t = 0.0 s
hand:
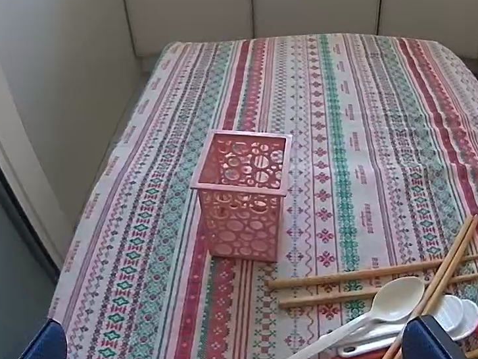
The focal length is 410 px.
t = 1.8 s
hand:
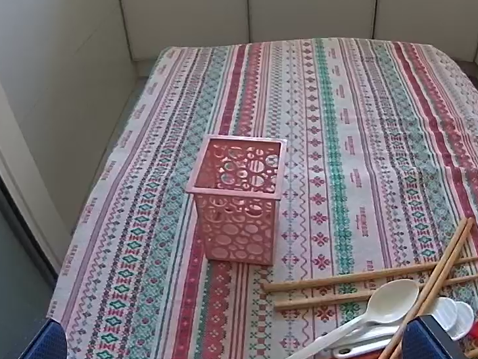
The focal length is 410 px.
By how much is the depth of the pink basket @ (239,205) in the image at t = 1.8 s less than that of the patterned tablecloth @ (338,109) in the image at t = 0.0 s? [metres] 0.240 m.
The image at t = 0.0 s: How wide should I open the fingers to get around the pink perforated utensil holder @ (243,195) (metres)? 0.073 m.
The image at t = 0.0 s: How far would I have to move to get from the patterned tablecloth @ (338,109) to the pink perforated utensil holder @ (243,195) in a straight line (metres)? 0.318 m.
